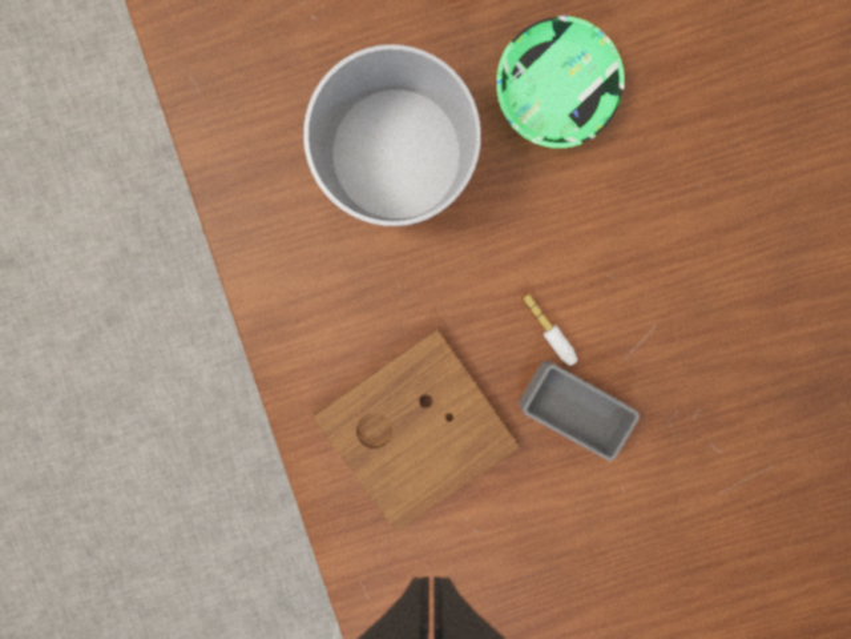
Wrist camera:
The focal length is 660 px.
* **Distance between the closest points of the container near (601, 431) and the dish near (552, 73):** 142 mm
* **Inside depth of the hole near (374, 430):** 6 mm
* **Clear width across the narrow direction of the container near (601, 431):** 34 mm
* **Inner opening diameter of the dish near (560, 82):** 77 mm
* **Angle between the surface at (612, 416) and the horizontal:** 0°
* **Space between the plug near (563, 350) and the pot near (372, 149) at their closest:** 82 mm
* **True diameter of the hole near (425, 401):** 10 mm
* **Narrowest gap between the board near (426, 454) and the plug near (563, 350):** 57 mm
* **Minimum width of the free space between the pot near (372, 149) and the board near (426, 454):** 74 mm
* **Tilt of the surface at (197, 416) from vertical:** 90°
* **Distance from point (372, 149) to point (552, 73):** 129 mm
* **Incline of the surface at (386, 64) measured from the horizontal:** 87°
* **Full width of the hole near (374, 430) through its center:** 25 mm
